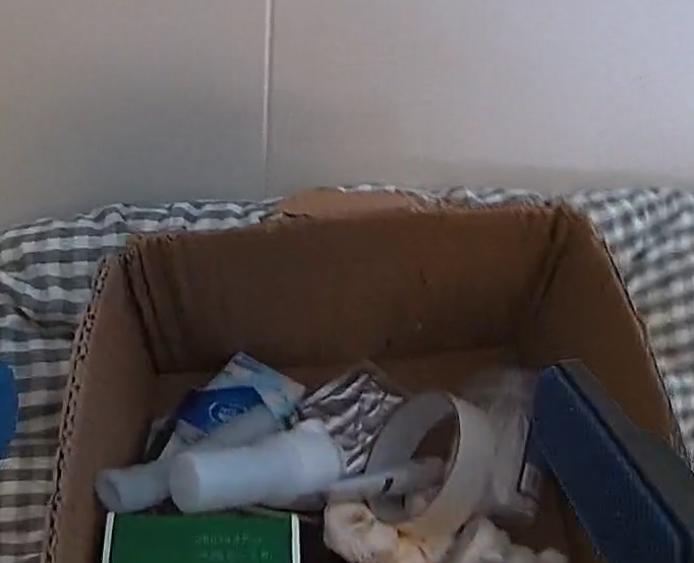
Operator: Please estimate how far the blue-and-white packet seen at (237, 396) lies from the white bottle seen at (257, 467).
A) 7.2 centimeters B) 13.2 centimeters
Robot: A
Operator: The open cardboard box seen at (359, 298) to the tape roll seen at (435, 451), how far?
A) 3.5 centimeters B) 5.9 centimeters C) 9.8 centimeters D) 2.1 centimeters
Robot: C
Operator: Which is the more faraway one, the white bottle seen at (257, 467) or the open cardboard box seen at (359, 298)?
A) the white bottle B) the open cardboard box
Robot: B
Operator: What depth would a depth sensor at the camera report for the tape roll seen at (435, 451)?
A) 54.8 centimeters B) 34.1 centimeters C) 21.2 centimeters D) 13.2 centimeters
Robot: B
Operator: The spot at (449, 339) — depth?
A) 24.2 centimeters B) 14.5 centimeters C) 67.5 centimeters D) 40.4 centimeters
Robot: D
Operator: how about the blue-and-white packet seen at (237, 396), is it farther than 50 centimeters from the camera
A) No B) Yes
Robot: A
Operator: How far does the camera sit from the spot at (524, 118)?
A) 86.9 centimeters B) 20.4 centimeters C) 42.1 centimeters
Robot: C
